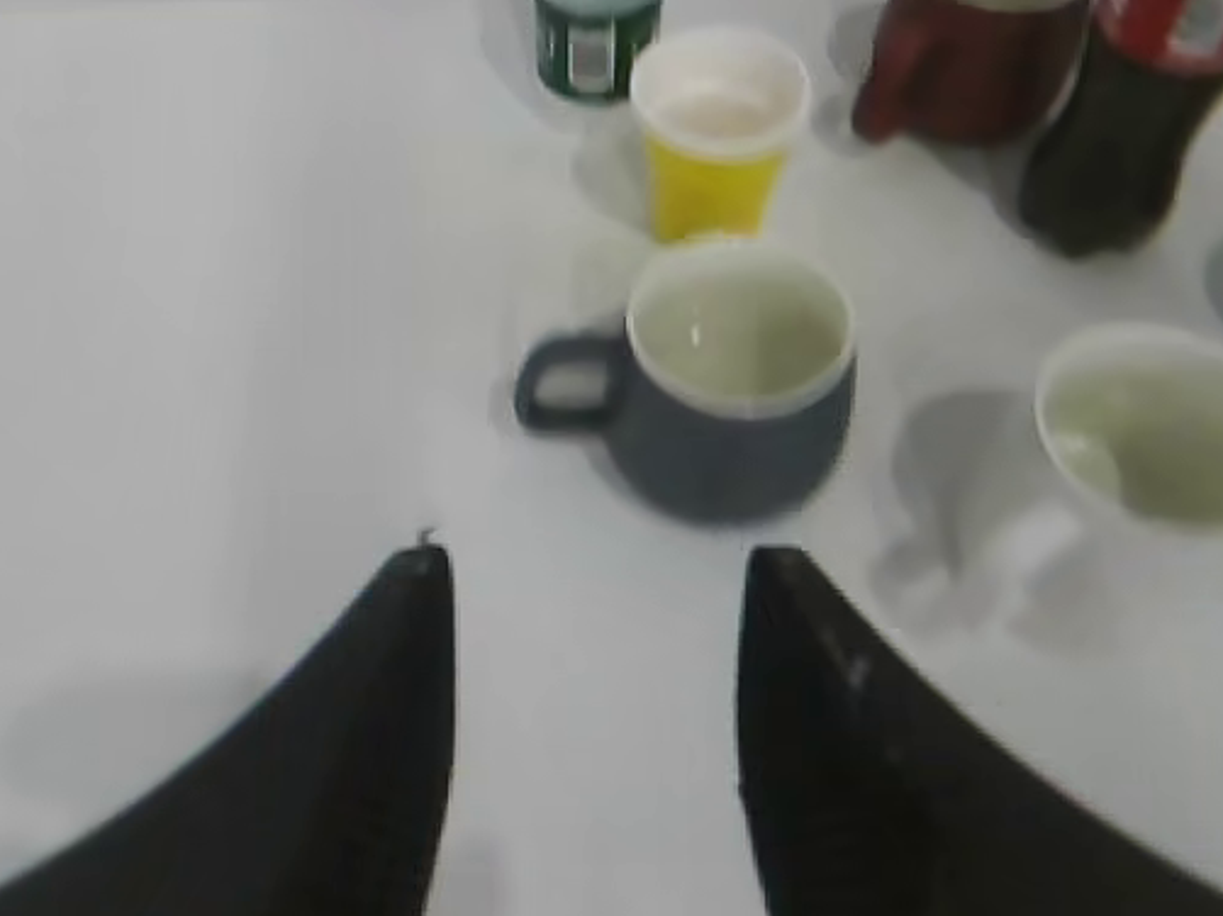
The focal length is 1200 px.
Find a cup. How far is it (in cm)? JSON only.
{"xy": [722, 415], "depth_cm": 38.3}
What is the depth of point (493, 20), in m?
0.633
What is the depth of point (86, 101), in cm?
59.4
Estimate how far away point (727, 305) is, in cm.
44.7
